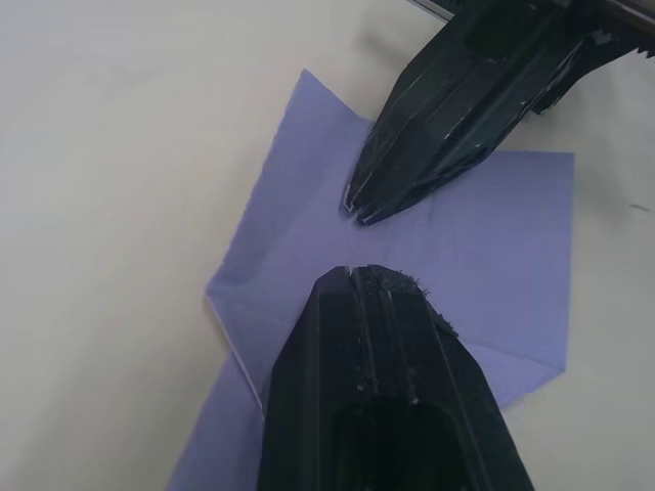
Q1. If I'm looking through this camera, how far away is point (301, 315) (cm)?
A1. 7.8cm from the camera.

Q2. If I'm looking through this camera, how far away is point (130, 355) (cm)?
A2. 8.4cm from the camera.

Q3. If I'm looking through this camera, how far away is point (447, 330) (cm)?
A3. 7.0cm from the camera.

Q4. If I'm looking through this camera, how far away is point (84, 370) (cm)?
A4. 8.2cm from the camera.

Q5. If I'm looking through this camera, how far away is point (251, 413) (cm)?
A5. 7.7cm from the camera.

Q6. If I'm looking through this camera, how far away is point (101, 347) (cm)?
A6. 8.5cm from the camera.

